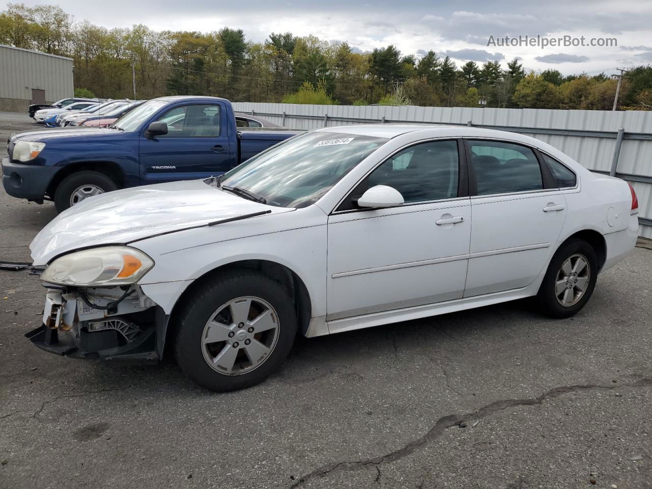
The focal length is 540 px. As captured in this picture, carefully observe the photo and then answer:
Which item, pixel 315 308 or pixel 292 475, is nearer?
pixel 292 475

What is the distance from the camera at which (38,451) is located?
2639mm

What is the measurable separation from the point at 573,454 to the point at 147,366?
261 cm

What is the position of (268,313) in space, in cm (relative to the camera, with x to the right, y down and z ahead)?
(-35, 42, 326)

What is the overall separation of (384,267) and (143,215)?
160cm

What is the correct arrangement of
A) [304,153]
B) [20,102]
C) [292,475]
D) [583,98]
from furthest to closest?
[583,98] > [20,102] > [304,153] > [292,475]

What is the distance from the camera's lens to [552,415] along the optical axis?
124 inches

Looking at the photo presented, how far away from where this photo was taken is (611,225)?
4.79m

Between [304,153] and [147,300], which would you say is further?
[304,153]

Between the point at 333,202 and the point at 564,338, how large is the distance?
2.30 metres

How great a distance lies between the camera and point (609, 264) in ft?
16.0

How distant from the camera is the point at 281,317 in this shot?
331 cm

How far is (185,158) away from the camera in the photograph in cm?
776

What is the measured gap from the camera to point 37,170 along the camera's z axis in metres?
6.90

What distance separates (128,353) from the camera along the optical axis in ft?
9.88

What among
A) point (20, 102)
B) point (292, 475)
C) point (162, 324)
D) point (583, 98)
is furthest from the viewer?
point (583, 98)

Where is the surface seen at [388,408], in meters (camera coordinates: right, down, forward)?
(0.37, 0.97, 3.18)

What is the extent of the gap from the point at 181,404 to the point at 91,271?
0.92 m

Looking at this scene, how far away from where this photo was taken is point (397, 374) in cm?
362

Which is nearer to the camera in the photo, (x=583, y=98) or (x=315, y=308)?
(x=315, y=308)

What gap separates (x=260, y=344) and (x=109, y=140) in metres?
5.18

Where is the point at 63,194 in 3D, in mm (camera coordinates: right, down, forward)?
(-3445, -652, 7062)

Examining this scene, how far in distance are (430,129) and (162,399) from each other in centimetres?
268
